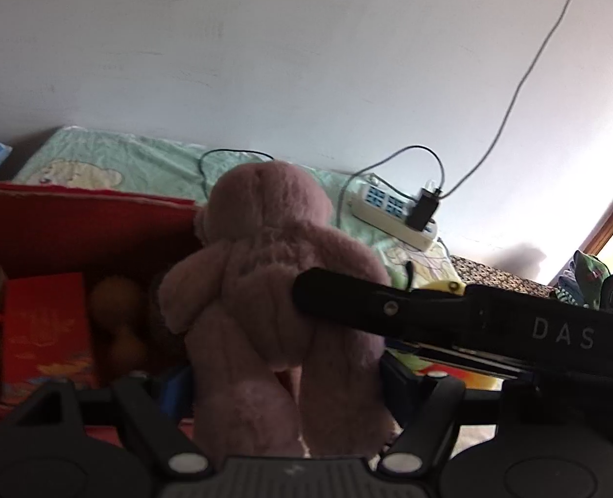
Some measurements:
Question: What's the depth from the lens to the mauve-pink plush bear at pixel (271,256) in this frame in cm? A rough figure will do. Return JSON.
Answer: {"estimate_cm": 13}

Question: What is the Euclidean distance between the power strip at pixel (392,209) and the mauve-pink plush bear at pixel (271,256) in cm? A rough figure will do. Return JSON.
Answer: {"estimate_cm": 54}

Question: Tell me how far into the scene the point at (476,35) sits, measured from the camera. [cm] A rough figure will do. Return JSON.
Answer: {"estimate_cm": 58}

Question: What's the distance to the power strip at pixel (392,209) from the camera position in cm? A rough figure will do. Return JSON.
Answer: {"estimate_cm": 64}

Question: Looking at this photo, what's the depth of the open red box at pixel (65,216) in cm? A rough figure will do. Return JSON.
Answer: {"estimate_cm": 25}

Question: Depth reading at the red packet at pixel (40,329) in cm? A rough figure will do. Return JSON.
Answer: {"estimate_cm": 23}

